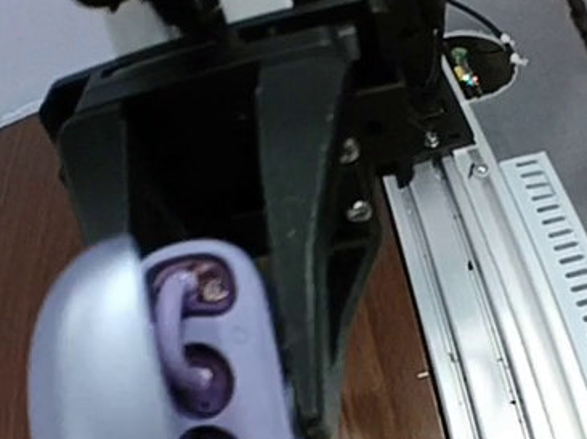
The point at [319, 170] appears at a camera distance of 10.4 cm.
The point at [560, 412] appears at a camera distance of 27.7 cm.
The point at [89, 197] appears at a camera distance of 11.3 cm.
The point at [42, 388] appears at a camera distance of 7.3 cm.
